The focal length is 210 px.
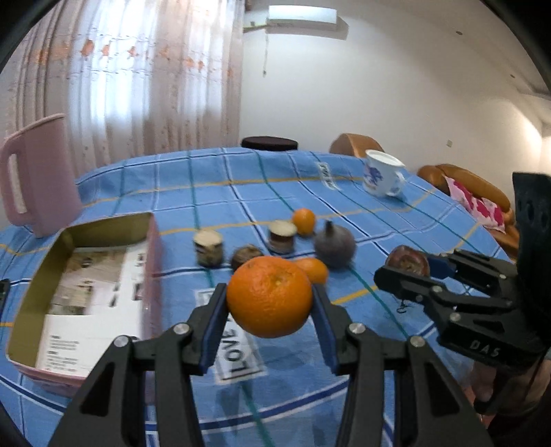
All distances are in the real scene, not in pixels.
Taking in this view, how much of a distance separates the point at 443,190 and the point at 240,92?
268.4 centimetres

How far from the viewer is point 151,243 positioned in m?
0.181

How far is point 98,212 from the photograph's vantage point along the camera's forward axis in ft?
0.987

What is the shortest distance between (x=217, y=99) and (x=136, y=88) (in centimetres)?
107.1

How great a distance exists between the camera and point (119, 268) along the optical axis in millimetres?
201

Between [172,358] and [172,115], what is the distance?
1616mm

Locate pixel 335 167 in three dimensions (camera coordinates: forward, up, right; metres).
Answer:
(0.502, 0.173, 0.169)

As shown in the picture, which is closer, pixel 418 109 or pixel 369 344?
pixel 369 344

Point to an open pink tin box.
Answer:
(86, 289)

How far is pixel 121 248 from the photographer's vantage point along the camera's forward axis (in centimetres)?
22.8

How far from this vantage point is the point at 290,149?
79.47 inches

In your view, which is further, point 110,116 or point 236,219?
point 110,116

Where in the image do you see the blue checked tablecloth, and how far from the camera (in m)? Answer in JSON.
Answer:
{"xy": [241, 192], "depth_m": 0.396}

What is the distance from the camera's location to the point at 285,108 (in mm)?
2219

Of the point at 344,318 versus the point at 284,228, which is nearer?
the point at 344,318

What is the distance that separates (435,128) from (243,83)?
2.560m

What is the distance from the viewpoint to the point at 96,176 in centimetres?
35.0

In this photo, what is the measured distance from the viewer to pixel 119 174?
0.363 m

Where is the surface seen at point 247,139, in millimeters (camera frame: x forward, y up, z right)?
(2050, 1005, -227)

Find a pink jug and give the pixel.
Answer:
[34,178]
